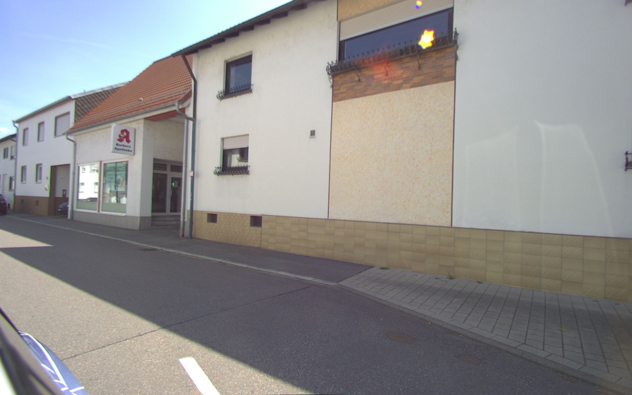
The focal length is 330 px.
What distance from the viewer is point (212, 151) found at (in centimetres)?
1190

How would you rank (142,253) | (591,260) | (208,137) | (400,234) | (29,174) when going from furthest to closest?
(29,174) > (208,137) > (142,253) > (400,234) > (591,260)

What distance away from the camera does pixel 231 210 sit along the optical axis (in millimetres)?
11208

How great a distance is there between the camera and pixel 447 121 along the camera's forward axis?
7.15 metres

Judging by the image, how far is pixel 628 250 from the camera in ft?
17.5

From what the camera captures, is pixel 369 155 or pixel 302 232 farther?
pixel 302 232

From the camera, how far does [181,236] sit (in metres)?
12.7

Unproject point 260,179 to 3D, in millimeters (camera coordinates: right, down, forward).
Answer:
(-1619, -519, 10449)

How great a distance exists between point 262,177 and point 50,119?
21.5 meters

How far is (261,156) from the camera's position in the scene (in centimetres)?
1042

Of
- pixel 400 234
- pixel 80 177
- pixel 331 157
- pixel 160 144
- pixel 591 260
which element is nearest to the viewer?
pixel 591 260

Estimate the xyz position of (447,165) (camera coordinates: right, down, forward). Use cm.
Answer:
(295, -66, 710)

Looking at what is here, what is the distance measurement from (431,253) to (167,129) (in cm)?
1382

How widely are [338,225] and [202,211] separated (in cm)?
589

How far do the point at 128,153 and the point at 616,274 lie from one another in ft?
56.1

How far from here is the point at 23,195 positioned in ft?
86.4

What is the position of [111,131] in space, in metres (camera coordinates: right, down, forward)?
(-10.39, -3.26, 17.10)

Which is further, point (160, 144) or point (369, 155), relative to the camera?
point (160, 144)

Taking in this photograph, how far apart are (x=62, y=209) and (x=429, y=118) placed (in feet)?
77.0

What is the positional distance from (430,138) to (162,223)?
13529 mm

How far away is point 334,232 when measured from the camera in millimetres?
8684

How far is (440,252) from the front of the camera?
7075 mm

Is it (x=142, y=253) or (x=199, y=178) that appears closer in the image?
(x=142, y=253)
